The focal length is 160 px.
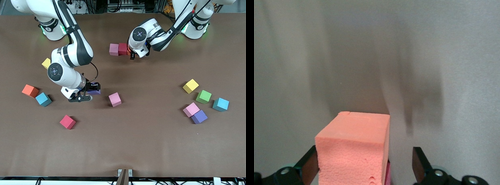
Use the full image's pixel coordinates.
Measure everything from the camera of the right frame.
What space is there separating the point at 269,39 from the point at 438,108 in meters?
0.23

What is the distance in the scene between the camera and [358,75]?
0.18 metres

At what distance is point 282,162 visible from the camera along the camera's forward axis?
0.27 meters

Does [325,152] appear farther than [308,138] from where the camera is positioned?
No

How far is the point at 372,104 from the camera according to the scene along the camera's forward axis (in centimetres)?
18.2

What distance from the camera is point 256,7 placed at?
20.8cm

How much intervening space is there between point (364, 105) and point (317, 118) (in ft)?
0.25

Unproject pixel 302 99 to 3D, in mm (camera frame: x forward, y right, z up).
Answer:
(218, -105, -10)

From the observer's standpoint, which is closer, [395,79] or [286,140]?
[395,79]

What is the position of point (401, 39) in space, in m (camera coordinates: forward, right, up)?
(0.154, 0.025, 0.052)

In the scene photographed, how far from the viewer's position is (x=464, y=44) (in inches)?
5.40

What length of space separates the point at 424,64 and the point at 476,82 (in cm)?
4.9

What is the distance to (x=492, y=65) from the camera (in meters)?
0.13

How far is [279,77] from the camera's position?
222 mm

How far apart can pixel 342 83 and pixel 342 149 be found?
8.5 centimetres

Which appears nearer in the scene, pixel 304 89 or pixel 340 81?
pixel 340 81

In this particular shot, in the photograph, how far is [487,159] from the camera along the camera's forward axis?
0.15 m

